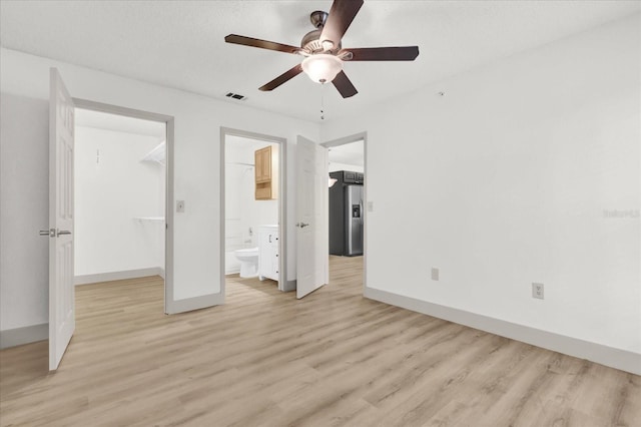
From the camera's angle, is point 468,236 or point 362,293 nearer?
point 468,236

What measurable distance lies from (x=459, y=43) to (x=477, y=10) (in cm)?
41

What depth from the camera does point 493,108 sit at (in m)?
2.84

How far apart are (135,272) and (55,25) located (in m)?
3.89

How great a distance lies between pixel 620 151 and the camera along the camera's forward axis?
7.21ft

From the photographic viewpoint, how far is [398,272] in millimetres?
3631

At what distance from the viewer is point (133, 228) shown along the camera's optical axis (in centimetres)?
520

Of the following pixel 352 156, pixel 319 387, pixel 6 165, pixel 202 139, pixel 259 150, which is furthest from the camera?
pixel 352 156

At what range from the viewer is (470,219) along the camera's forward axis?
2994mm

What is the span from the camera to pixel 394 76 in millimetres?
3100

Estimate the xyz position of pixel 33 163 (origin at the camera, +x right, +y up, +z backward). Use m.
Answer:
(-2.45, 0.42, -2.71)

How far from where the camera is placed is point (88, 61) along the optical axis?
2.79m

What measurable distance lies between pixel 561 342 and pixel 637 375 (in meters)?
0.42

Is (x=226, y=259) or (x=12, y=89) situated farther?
(x=226, y=259)

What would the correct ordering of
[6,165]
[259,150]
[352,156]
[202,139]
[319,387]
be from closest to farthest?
[319,387]
[6,165]
[202,139]
[259,150]
[352,156]

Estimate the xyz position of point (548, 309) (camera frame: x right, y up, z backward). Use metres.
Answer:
(1.80, -0.76, -2.50)

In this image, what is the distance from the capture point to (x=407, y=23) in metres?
2.22

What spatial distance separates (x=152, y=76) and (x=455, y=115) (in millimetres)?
2992

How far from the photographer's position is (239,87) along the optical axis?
336 centimetres

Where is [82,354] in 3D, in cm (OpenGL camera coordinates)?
(-179, -106, -238)

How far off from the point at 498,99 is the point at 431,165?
836 millimetres

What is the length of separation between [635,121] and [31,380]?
14.1 feet

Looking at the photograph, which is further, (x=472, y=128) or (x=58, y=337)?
(x=472, y=128)
